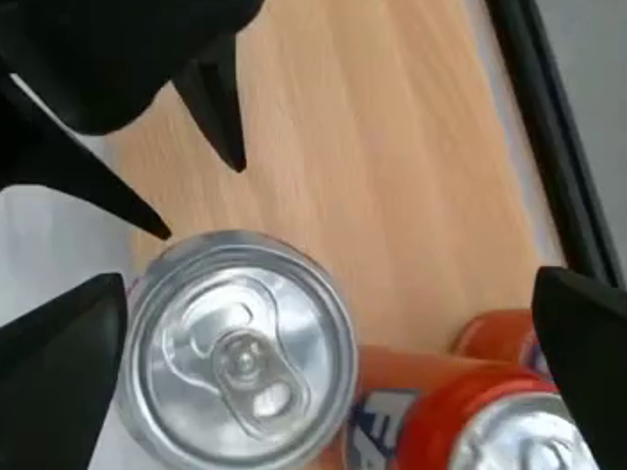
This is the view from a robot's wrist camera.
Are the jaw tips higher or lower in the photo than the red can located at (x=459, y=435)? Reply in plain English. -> In the photo, the jaw tips appear higher than the red can located at (x=459, y=435).
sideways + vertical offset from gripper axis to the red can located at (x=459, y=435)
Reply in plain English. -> In the gripper's frame, pointing the fingers straight at the red can located at (x=459, y=435) calls for a shift of 3.9 centimetres right and 5.6 centimetres down.
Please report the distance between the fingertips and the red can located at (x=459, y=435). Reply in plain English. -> From the end effector fingertips to the red can located at (x=459, y=435) it is 7.3 centimetres.
